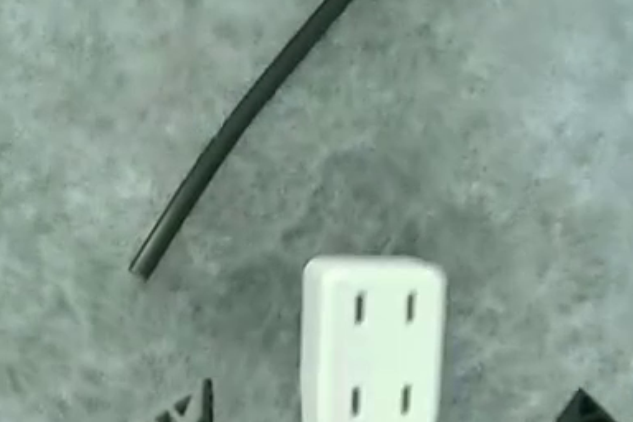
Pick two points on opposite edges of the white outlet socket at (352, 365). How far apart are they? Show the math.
True span ≈ 3.3 cm
Edge pixels: (300, 364), (440, 367)
Apparent span = √((440 − 300)² + (367 − 364)²) = 140 px
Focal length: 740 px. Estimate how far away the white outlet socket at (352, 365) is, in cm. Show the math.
Distance = focal length × true span ÷ apparent span = 740 × 3.3 ÷ 140 = 17.4 cm
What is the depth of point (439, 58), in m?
0.20
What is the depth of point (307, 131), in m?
0.19
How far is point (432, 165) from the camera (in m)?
0.20
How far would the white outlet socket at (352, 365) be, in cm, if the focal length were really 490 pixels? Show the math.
Distance = focal length × true span ÷ apparent span = 490 × 3.3 ÷ 140 = 11.6 cm
